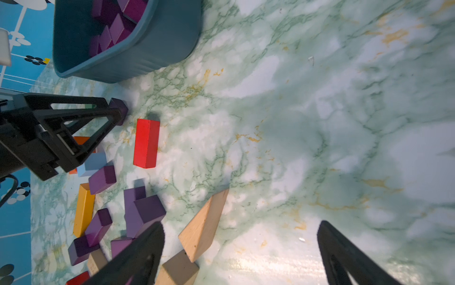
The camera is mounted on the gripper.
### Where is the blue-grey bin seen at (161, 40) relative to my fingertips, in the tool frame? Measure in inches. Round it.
Left by 3 inches, then up by 4 inches, then forward by 5 inches.

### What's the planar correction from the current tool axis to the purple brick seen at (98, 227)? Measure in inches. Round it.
Left by 9 inches, then down by 6 inches.

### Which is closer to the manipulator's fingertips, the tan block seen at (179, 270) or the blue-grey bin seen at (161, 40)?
The tan block.

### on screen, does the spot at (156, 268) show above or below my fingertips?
The spot at (156, 268) appears below the fingertips in the photo.

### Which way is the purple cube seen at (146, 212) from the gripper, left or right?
Left.

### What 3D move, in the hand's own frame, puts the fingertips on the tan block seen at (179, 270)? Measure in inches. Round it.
Left by 2 inches, then down by 4 inches, then forward by 1 inch.

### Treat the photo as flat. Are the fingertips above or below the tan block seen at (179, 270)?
The fingertips appear above the tan block seen at (179, 270) in the photo.

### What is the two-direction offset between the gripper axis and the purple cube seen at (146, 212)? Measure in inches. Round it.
Left by 4 inches, then down by 3 inches.

